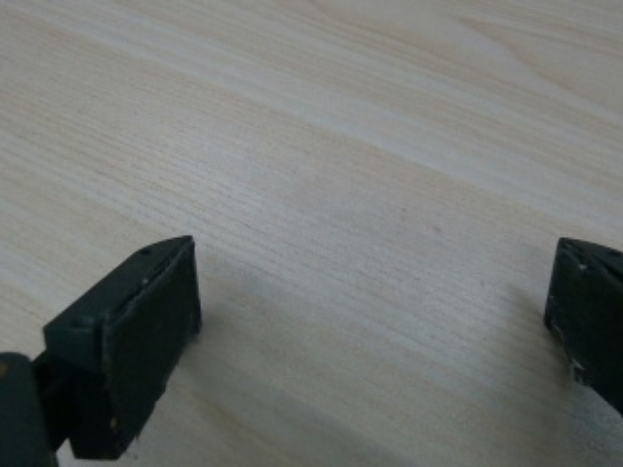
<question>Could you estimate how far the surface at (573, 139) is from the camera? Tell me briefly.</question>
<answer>Around 12.5 centimetres.</answer>
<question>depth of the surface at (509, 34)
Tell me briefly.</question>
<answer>It's roughly 14.9 centimetres from the lens.</answer>
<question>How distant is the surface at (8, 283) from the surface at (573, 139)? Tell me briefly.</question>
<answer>Around 16.4 centimetres.</answer>
